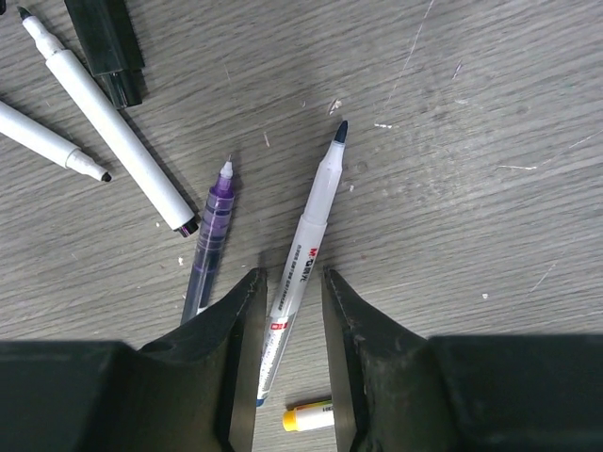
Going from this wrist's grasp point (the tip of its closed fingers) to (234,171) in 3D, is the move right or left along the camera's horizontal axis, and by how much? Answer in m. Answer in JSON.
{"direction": "left", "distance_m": 0.020}

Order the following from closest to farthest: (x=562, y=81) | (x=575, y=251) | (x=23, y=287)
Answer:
(x=562, y=81)
(x=575, y=251)
(x=23, y=287)

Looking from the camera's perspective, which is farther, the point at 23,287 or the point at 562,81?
the point at 23,287

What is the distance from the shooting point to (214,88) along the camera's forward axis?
0.121 meters

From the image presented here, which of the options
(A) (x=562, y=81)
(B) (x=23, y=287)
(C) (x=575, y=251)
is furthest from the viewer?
(B) (x=23, y=287)

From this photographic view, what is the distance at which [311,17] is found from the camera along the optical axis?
0.110 meters

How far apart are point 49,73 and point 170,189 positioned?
55 millimetres

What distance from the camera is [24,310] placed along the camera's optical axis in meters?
0.171

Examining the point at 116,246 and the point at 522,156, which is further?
the point at 116,246

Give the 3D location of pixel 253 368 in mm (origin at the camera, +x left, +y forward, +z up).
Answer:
(12, 105, -39)

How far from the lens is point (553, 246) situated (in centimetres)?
13.6

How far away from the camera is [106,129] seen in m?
0.123

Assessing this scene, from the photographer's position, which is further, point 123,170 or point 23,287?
point 23,287

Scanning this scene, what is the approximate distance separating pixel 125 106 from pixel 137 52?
0.68 inches

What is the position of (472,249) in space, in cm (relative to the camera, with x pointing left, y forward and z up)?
(-6.7, 13.9, -0.7)

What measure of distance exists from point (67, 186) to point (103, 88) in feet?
0.142

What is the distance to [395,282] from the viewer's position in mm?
148

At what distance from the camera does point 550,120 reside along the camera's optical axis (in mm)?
117

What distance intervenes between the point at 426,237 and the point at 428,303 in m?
0.031

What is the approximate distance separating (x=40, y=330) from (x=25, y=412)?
0.590 ft

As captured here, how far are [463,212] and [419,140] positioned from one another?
1.25 inches

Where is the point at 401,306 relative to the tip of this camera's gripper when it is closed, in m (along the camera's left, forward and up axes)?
(-0.046, 0.004, -0.014)

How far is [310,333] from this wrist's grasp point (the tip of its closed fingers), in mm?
32

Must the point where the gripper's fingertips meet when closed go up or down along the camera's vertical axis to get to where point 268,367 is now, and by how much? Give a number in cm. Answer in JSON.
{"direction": "down", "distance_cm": 4.2}

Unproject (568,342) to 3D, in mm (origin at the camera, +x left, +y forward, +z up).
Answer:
(-25, 34, -10)

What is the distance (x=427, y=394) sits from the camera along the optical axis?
3.4 cm

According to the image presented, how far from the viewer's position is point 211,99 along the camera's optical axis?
0.404 ft
